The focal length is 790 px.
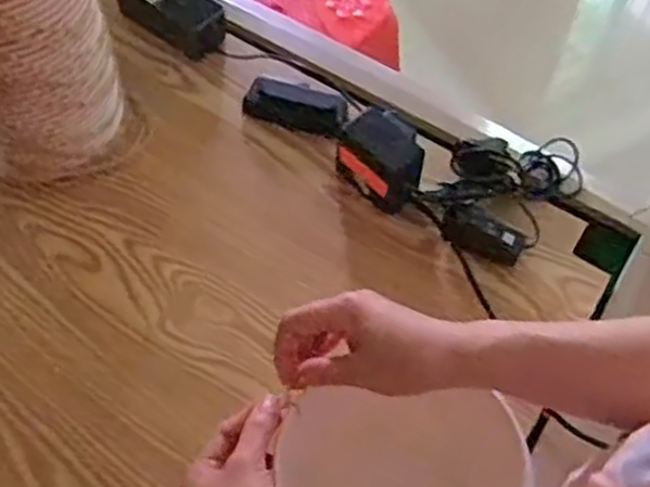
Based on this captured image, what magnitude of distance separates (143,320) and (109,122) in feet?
0.650

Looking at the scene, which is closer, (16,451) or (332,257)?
(16,451)

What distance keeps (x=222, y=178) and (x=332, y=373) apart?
332 mm

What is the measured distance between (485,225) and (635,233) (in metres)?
0.163

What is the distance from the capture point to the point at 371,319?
1.635ft

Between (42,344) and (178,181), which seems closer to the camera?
(42,344)

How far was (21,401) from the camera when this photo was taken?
2.198 feet

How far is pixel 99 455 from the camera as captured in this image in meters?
0.650

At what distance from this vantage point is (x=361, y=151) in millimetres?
745

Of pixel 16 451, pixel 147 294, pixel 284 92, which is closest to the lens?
pixel 16 451

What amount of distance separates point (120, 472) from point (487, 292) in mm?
353

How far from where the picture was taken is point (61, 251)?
737mm

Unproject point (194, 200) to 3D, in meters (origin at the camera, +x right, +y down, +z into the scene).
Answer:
(-0.128, -0.044, 0.779)

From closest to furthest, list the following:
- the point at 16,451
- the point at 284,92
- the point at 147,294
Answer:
the point at 16,451
the point at 147,294
the point at 284,92

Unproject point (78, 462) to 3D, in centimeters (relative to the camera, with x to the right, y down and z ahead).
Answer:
(-19.6, 17.3, 64.6)

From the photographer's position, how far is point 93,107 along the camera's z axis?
728 mm

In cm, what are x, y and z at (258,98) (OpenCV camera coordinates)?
(-7.0, -15.5, 82.7)

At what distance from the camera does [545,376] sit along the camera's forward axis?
48.6 cm

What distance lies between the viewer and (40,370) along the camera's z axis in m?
0.685

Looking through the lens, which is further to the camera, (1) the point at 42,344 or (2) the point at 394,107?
(2) the point at 394,107

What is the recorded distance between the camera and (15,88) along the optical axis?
0.656 m

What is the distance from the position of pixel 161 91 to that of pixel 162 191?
123mm

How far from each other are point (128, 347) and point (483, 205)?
346 mm
